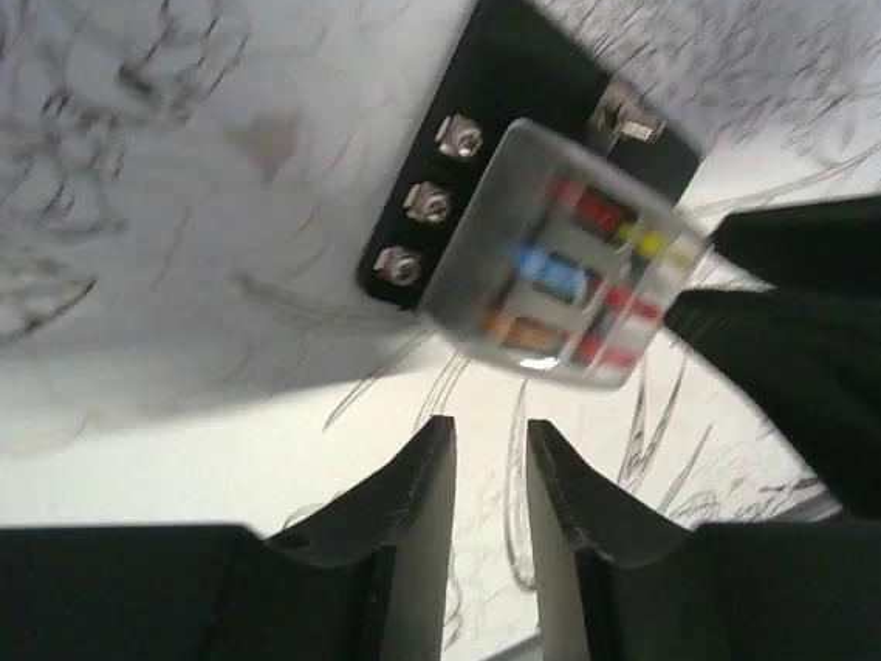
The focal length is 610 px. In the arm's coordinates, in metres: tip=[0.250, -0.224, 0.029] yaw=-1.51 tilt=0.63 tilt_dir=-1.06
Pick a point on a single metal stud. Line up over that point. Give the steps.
Single metal stud: pixel (627, 121)
Going straight down, the gripper lands at: (423, 378)
Offset right in the image: about 0.058 m
Offset up in the image: about 0.062 m
Image right, in the arm's axes = (cos(yaw), sin(yaw)) = (cos(-1.51), sin(-1.51)) = (0.061, -0.998)
Image up, in the arm's axes = (-sin(yaw), cos(yaw)) = (0.998, 0.061)
Move = offset right * image right + offset up * image up = 0.058 * (0.061, -0.998) + 0.062 * (0.998, 0.061) = (0.065, -0.054) m
Target = tip + move = (0.250, -0.224) + (0.065, -0.054) = (0.315, -0.278) m
Distance to move = sqrt(0.065^2 + (-0.054)^2) = 0.085 m
Lined up already (within 0.02 m)? 0.085 >= 0.02, so no
